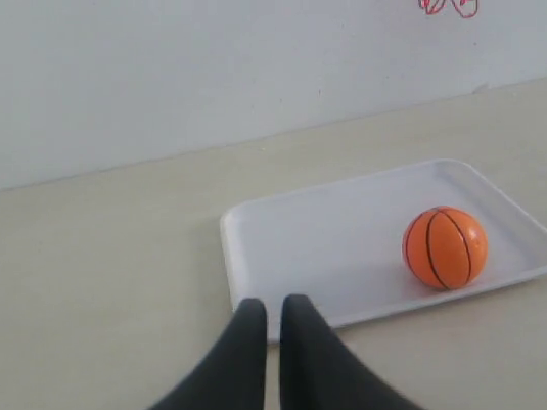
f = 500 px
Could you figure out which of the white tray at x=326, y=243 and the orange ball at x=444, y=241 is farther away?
the white tray
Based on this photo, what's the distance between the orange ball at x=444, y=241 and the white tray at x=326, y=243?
approximately 5.0 inches
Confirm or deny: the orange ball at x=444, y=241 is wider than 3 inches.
no
